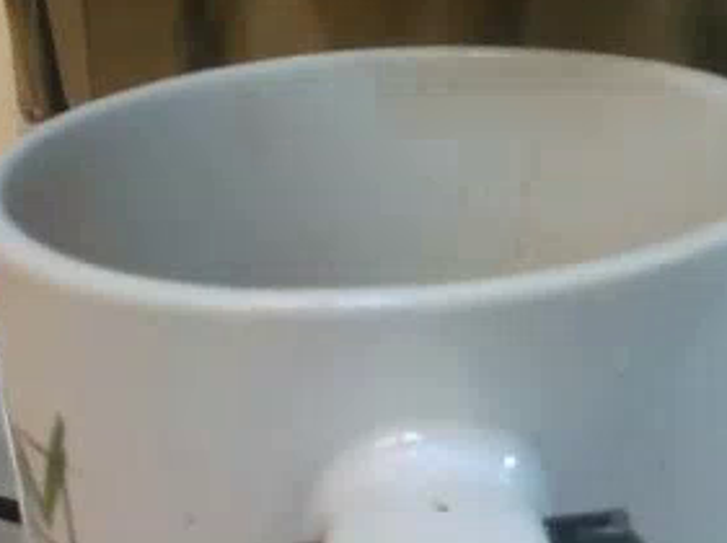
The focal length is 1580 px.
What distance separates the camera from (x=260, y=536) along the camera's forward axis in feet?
0.42

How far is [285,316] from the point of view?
0.12 m

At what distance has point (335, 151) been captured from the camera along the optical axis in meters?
0.19

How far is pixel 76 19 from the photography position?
0.967ft

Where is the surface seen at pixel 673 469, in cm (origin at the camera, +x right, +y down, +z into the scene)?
(2.7, 1.7, 13.4)

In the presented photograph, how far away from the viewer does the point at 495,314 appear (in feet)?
0.40

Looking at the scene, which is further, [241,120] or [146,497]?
[241,120]

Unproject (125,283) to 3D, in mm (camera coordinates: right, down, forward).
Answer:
(-19, 1, 127)

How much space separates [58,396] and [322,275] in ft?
0.19

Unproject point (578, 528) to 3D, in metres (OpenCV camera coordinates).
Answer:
(0.015, 0.018, 0.109)

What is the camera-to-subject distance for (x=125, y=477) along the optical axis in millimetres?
134

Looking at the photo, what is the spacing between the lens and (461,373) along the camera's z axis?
12.3 cm

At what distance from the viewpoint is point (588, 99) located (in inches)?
7.18

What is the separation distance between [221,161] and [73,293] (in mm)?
58

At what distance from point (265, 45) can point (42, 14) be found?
41mm

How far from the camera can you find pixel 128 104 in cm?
17.8

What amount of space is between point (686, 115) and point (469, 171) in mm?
28

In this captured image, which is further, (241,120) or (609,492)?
(241,120)

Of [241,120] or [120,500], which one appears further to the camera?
[241,120]

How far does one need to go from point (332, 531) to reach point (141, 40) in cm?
20.0

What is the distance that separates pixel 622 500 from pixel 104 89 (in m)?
0.19
